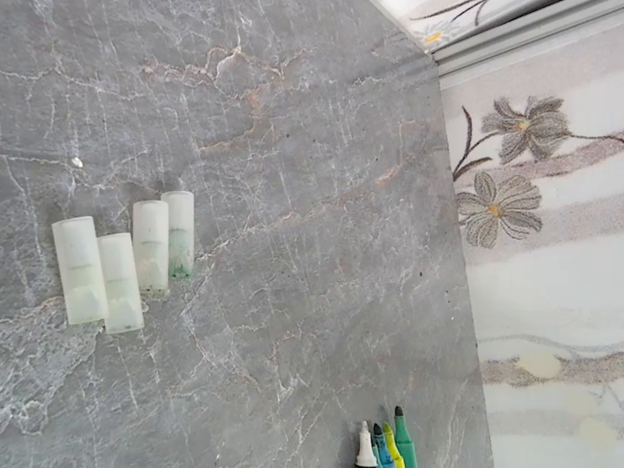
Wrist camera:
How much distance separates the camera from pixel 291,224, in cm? 31.8
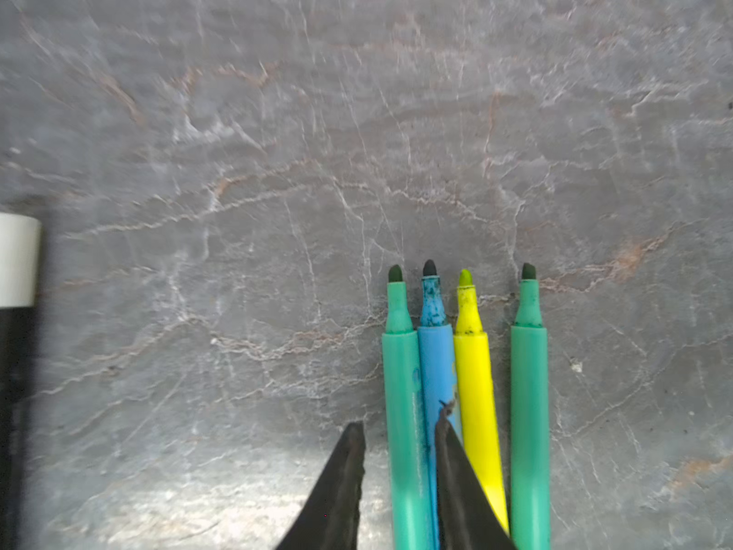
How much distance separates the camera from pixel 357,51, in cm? 14.5
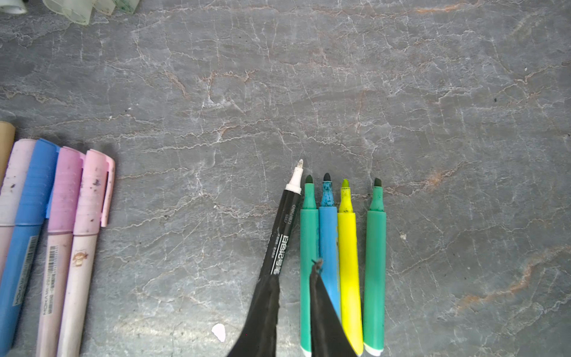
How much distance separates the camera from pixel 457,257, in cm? 17.7
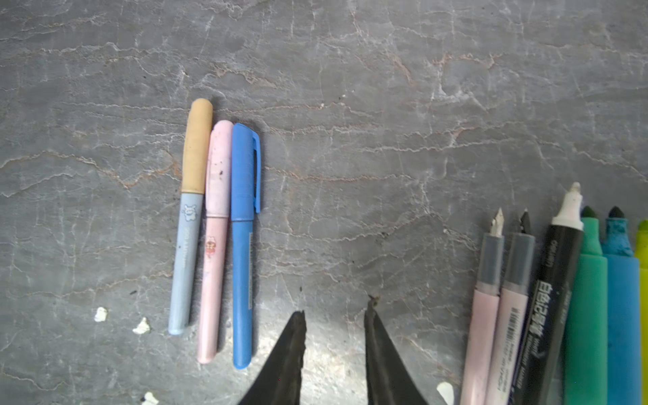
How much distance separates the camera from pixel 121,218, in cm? 15.5
